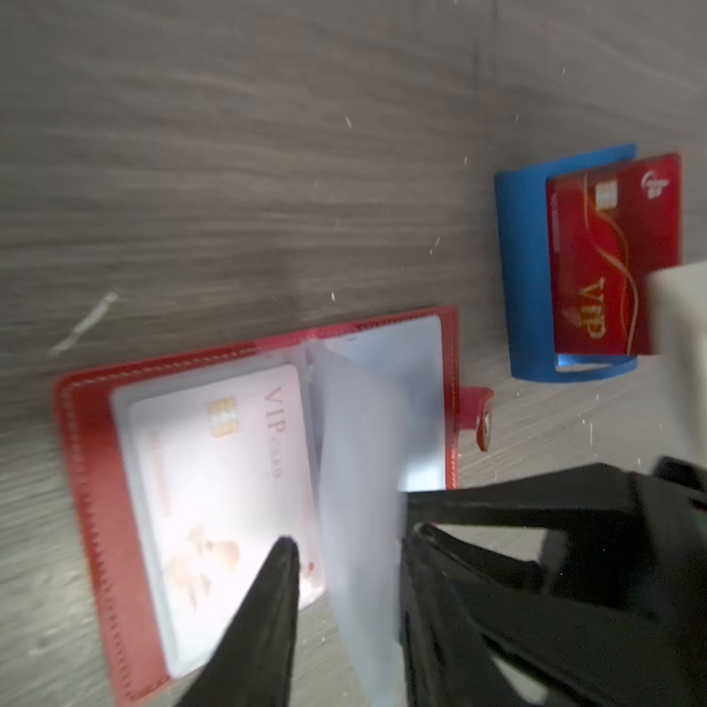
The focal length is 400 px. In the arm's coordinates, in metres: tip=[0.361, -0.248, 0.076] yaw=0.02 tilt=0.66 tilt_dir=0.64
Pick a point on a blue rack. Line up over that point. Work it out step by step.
Blue rack: pixel (519, 276)
Where the gripper would land: (250, 478)
Offset right in the image ≈ 0.140 m
Offset up in the image ≈ 0.070 m
Image right, in the arm's axes = (cos(yaw), sin(yaw)) = (cos(0.02), sin(0.02)) = (1.000, 0.020)
Image up, in the arm's axes = (-sin(yaw), cos(yaw)) = (-0.020, 1.000)
Move = offset right × image right + offset up × image up = 0.140 × (1.000, 0.020) + 0.070 × (-0.020, 1.000) = (0.139, 0.073) m
Target = tip + move = (0.361, -0.248) + (0.139, 0.073) = (0.500, -0.175) m
Distance to move = √(0.139² + 0.073²) = 0.157 m
Lined up already (within 0.02 m)? 0.157 ≥ 0.02, so no
